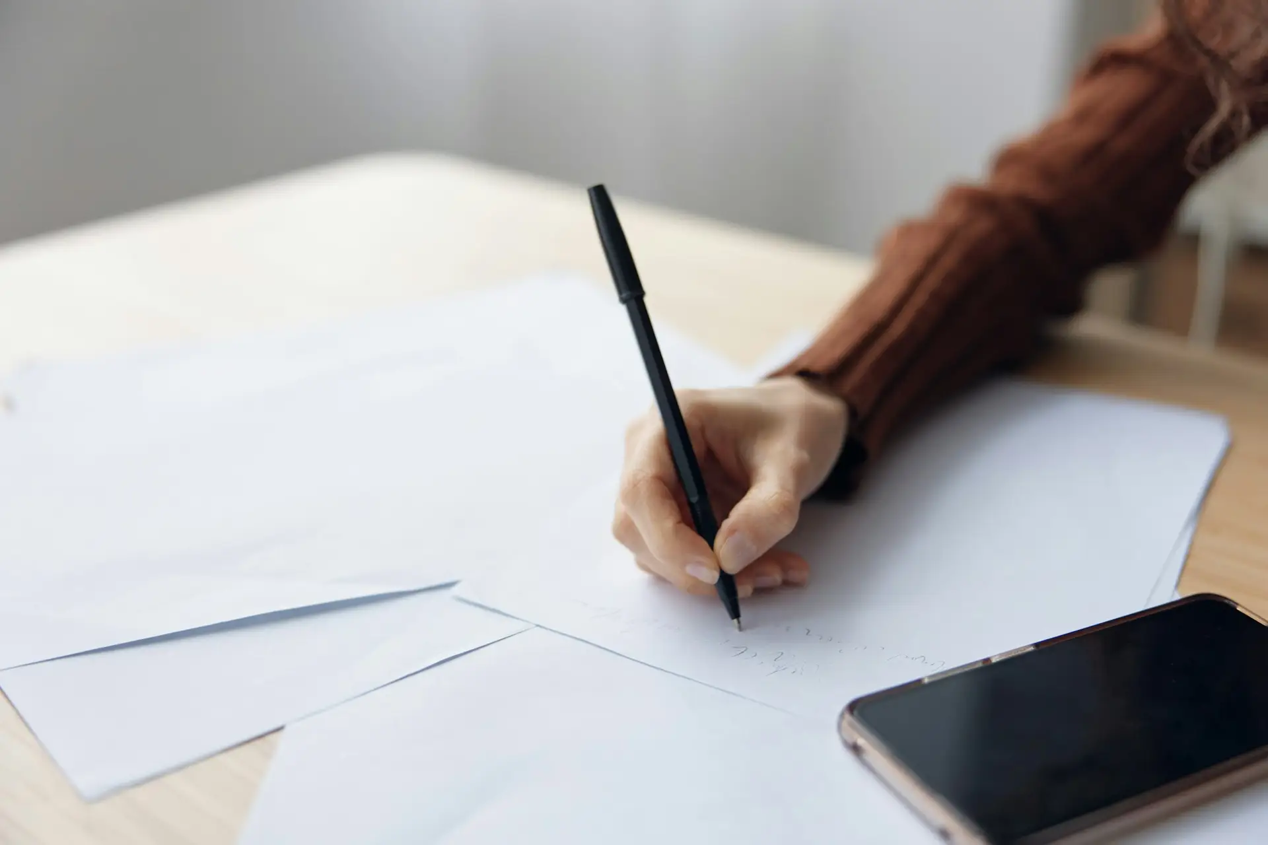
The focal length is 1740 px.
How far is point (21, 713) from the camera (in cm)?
49.7
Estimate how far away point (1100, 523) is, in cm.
56.3
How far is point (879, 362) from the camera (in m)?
0.63
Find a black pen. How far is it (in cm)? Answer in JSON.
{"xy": [662, 387], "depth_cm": 53.7}
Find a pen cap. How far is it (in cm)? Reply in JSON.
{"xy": [615, 245], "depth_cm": 54.5}
